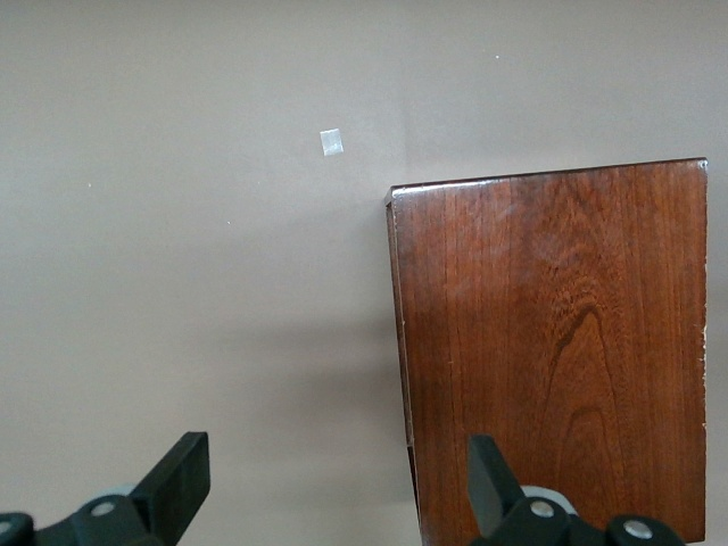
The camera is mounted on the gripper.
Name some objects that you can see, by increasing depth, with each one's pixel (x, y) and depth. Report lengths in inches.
1. brown wooden box: [559, 317]; 14.4 in
2. small white sticker: [330, 139]; 21.5 in

